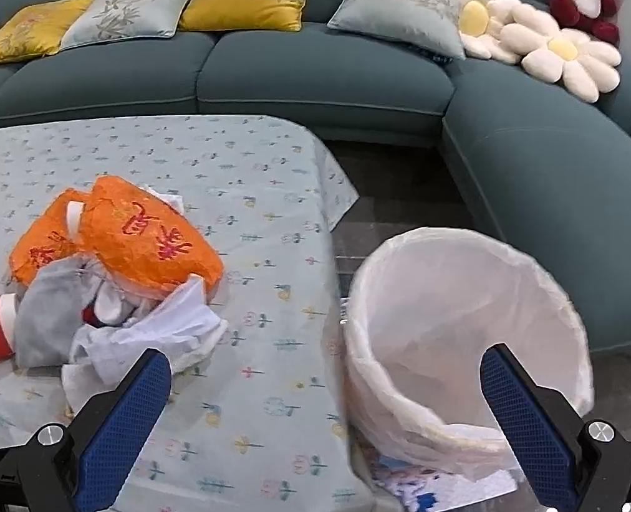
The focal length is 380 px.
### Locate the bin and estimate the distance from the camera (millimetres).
456,344, 488 mm

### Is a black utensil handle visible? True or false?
false

